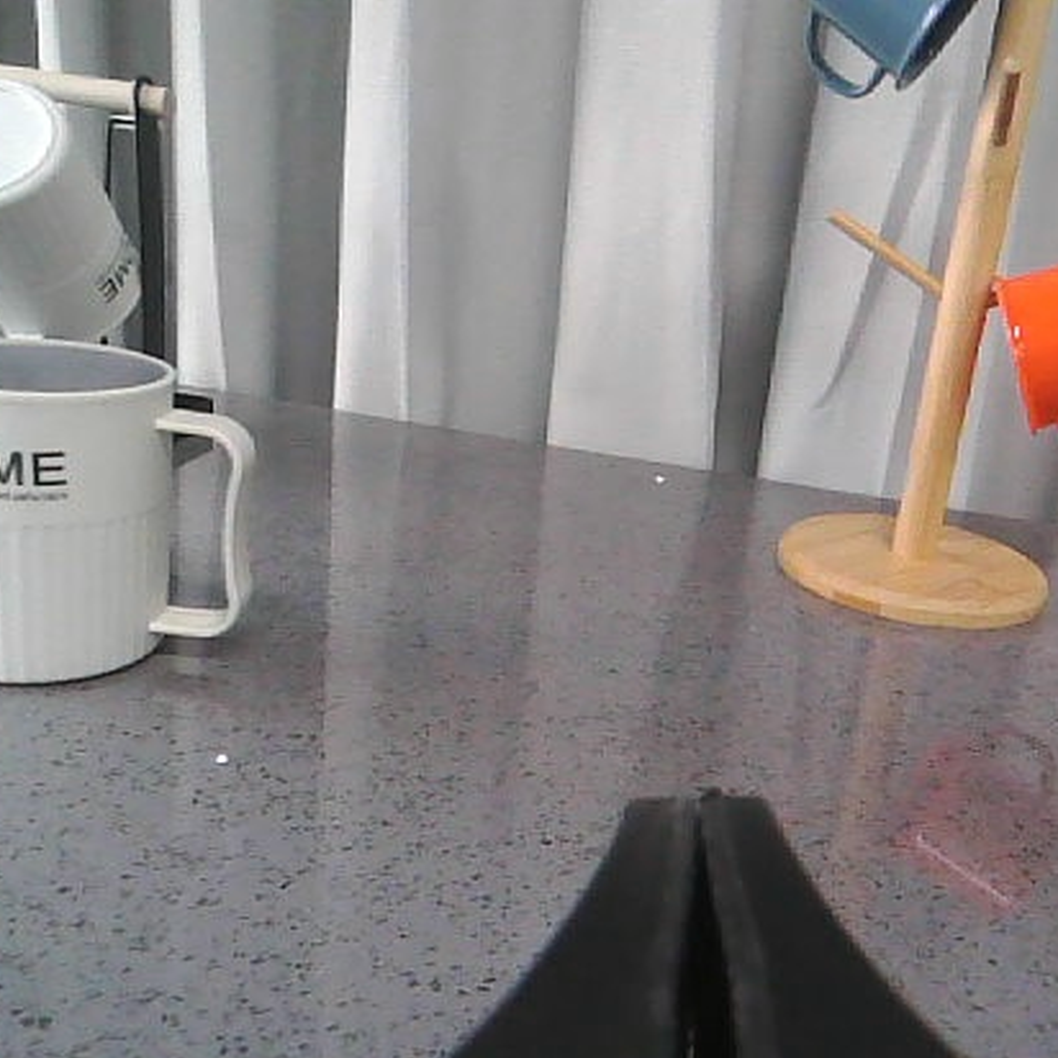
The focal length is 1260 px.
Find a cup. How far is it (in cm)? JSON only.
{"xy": [37, 484], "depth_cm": 38.6}
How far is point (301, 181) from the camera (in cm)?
78.1
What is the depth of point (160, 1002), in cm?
28.6
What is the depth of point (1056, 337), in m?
0.55
